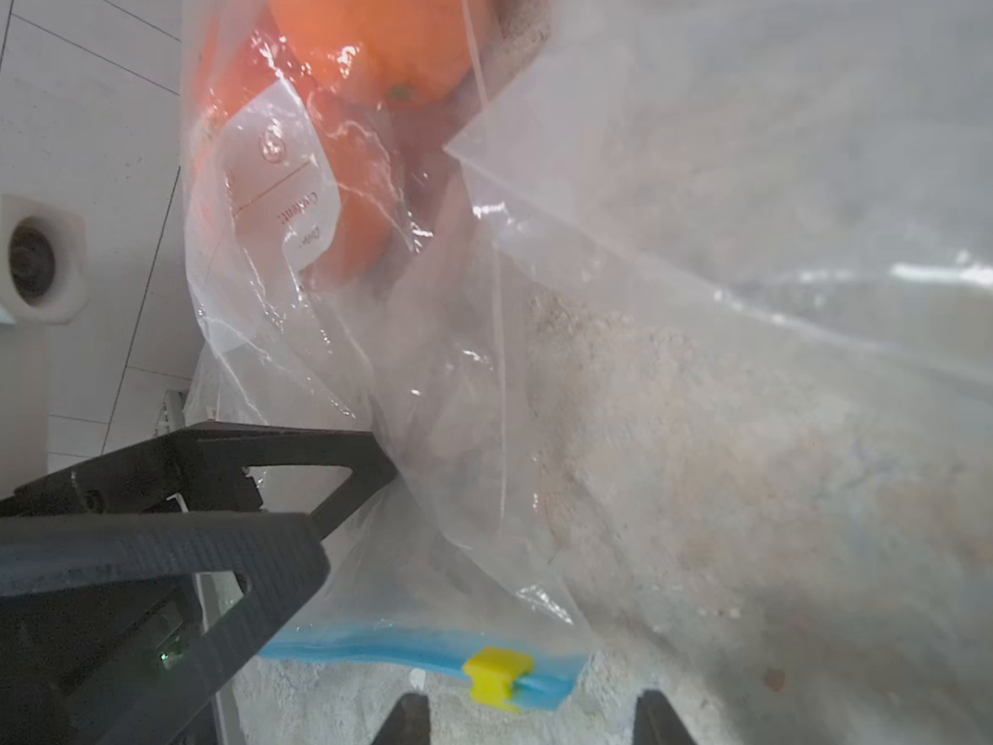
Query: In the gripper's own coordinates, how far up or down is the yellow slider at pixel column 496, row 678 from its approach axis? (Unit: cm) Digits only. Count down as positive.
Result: 2.2
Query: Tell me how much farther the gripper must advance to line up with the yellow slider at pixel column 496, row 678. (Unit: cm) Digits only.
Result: 2.2
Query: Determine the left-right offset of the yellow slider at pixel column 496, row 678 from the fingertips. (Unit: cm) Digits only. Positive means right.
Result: -0.9
